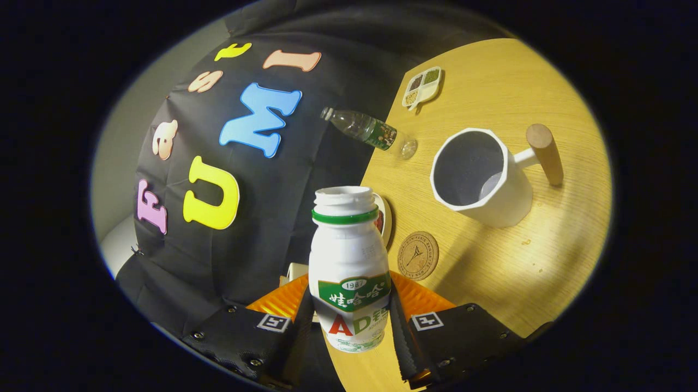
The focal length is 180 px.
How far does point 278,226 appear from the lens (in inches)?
26.08

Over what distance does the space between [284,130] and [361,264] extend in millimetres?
680

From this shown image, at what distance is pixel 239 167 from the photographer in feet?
1.935

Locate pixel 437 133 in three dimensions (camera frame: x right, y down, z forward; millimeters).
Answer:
(171, -163, 314)

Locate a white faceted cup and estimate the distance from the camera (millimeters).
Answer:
(480, 177), 168 millimeters

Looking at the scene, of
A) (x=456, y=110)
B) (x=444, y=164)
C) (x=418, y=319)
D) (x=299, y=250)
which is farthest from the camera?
(x=299, y=250)

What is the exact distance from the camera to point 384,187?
1.580 feet

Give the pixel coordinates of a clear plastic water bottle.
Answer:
(369,130)

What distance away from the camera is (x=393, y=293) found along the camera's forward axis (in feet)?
0.350

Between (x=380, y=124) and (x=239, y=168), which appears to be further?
(x=239, y=168)

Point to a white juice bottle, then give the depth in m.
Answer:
[349,256], 0.096 m

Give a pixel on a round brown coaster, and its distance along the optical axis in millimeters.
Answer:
(417, 255), 269 millimeters

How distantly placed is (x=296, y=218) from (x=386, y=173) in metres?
0.400

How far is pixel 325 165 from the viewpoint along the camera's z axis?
661 mm

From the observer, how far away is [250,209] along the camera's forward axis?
2.056ft

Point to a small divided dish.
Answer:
(421, 86)

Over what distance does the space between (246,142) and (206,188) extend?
28.5cm

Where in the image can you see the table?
[545, 272]

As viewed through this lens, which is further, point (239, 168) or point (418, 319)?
point (239, 168)

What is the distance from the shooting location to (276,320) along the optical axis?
6.2 centimetres

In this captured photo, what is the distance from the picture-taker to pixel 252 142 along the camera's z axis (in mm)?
585

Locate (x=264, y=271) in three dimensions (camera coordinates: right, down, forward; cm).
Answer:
(-40.4, 35.7, 67.8)

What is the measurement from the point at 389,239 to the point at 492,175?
25.8cm
